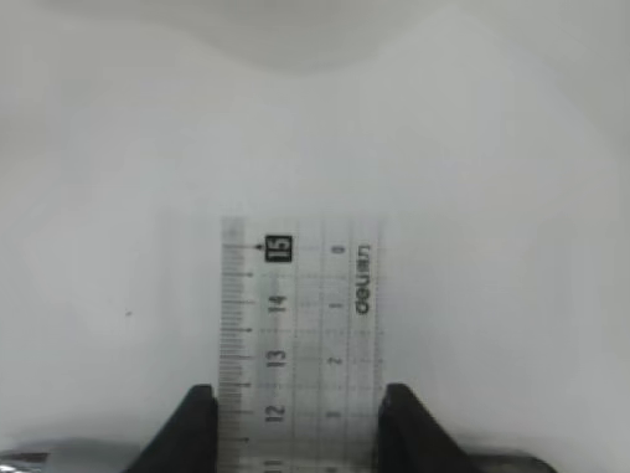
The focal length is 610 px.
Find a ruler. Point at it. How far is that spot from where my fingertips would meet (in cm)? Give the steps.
Where the fingertips would meet: at (295, 402), depth ~ 12.1 cm
Ruler: at (300, 334), depth ~ 11.3 cm
Ahead = object depth - fingertip depth = 11.3 - 12.1 = -0.8 cm
Right of the fingertips ~ 0.1 cm
Down from the fingertips ~ -1.4 cm
Total distance = sqrt(ahead**2 + right**2 + down**2) = sqrt((-0.8)**2 + 0.1**2 + (-1.4)**2) = 1.6 cm
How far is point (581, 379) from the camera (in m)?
0.141
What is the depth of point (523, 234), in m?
0.140
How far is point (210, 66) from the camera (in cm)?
14.0
